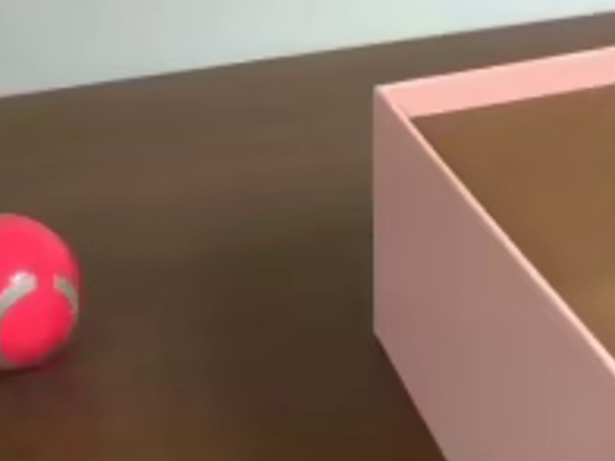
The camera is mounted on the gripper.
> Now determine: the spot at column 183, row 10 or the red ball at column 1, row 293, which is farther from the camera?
It's the spot at column 183, row 10.
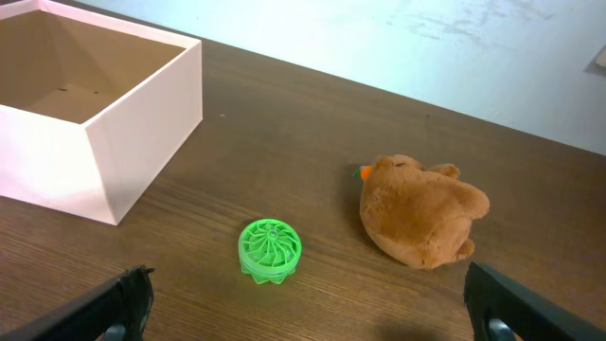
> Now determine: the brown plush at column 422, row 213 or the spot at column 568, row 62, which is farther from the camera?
It's the spot at column 568, row 62.
